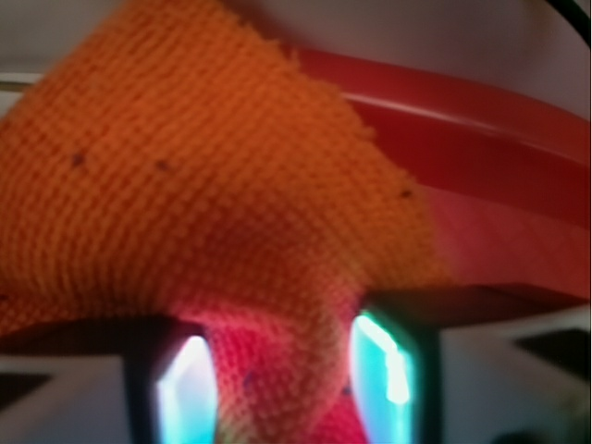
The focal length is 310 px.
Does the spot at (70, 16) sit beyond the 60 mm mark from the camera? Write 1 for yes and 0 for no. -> 1
